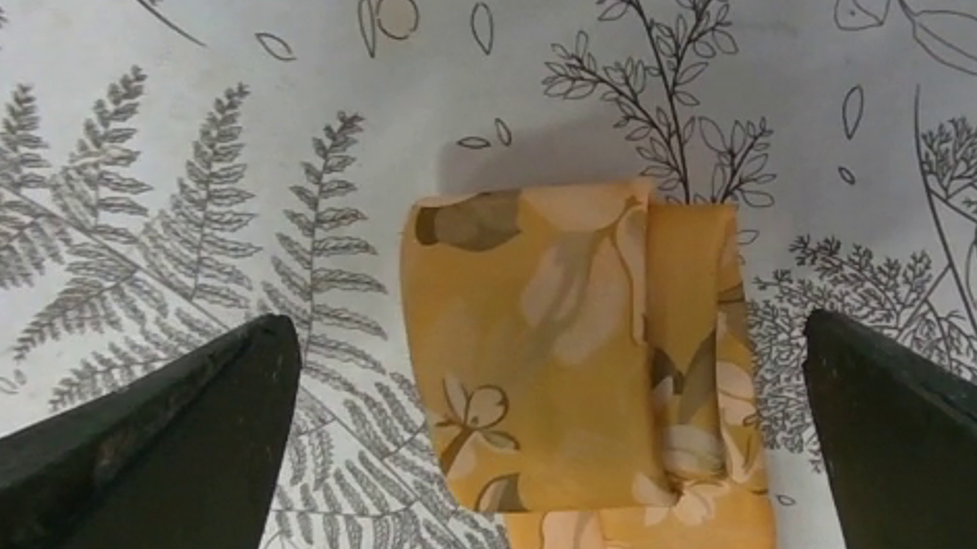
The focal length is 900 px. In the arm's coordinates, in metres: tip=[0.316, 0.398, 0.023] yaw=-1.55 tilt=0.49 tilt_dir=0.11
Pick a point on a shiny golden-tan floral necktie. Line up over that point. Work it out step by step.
Shiny golden-tan floral necktie: pixel (572, 282)
Where the gripper would land: (548, 329)
Offset right in the picture: about 0.004 m
Offset up in the picture: about 0.016 m
Picture right, in the arm's axes = (cos(yaw), sin(yaw)) = (cos(-1.55), sin(-1.55)) = (0.021, -1.000)
Picture up, in the arm's axes = (-sin(yaw), cos(yaw)) = (1.000, 0.021)
Move = offset right * picture right + offset up * picture up = 0.004 * (0.021, -1.000) + 0.016 * (1.000, 0.021) = (0.016, -0.004) m
New position = tip + move = (0.316, 0.398) + (0.016, -0.004) = (0.332, 0.394) m
Distance to move = sqrt(0.016^2 + (-0.004)^2) = 0.016 m
Lined up to begin with (within 0.02 m)? 0.016 < 0.02, so yes
